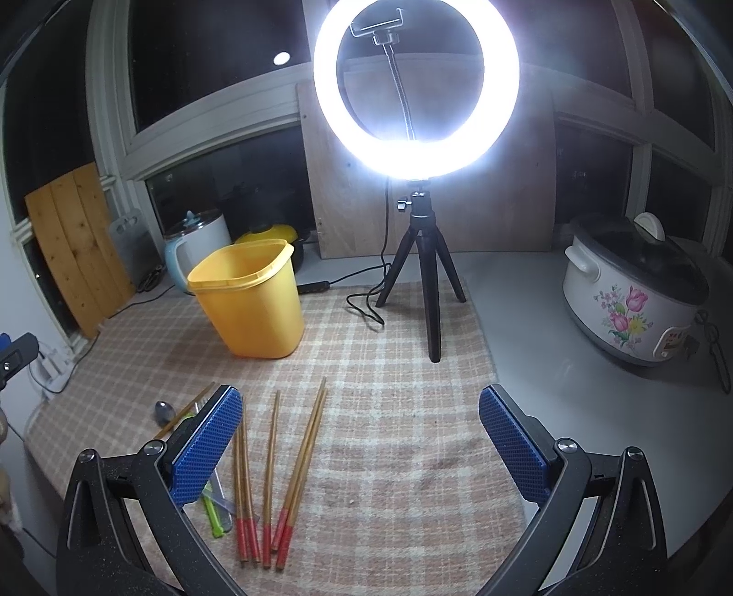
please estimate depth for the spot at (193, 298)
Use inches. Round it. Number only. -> 23
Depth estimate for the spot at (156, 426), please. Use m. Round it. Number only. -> 0.30
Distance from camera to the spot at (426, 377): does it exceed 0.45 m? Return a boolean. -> False
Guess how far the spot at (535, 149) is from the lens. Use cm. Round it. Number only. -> 45
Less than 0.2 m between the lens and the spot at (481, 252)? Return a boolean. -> False
